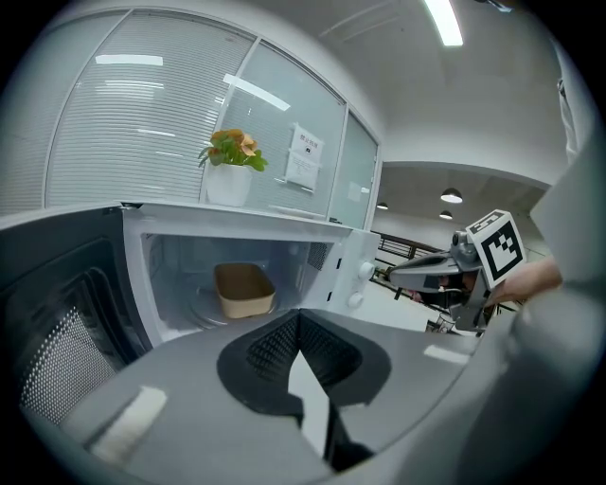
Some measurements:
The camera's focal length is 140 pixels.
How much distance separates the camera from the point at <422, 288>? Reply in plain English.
The z-distance from the camera to the point at <422, 288> is 15.5 cm.
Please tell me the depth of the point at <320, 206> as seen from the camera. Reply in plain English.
The point at <320, 206> is at a depth of 132.9 cm.
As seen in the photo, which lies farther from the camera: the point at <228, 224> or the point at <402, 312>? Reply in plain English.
Given the point at <228, 224> and the point at <402, 312>, the farther one from the lens is the point at <402, 312>.
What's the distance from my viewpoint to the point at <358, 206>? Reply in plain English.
From where the picture was taken, the point at <358, 206> is about 179.5 cm away.
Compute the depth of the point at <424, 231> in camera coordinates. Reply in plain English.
From the look of it, the point at <424, 231> is 344.6 cm from the camera.
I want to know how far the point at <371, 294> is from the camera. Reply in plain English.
From where the picture was taken, the point at <371, 294> is about 54.1 cm away.
